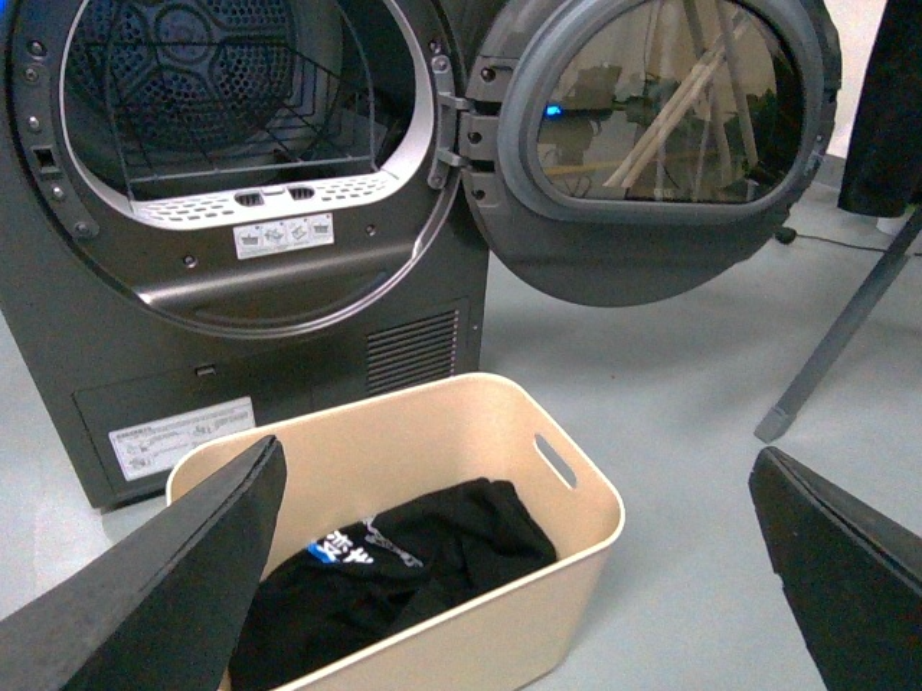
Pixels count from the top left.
Question: fingertips to the hamper at (x=569, y=569) under 92cm? Return a boolean.
Answer: True

